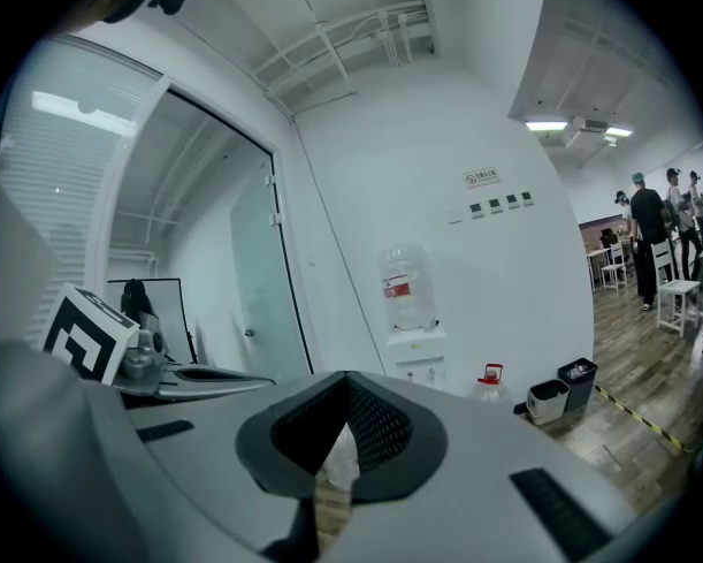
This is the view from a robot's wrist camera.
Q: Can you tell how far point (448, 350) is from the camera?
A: 72.6 cm
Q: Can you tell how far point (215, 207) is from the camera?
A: 160.8 cm
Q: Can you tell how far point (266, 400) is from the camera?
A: 6.7 cm
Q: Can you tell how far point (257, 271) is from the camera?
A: 121.0 cm
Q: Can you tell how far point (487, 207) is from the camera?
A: 86.4 cm
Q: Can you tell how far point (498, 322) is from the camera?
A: 85.5 cm
